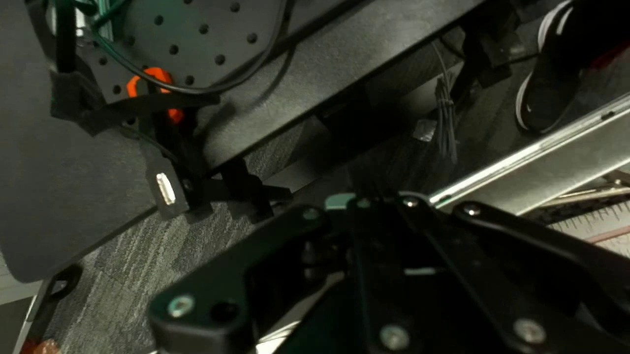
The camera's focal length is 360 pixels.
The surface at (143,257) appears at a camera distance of 1029 millimetres.
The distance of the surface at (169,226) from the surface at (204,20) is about 863 millimetres.
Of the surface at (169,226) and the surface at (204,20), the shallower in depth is the surface at (204,20).
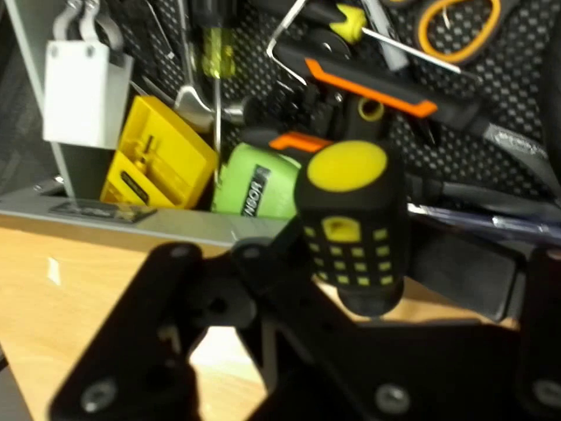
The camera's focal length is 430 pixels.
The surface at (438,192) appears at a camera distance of 337 millimetres.
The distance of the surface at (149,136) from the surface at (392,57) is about 199 millimetres.
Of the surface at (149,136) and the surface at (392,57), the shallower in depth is the surface at (392,57).
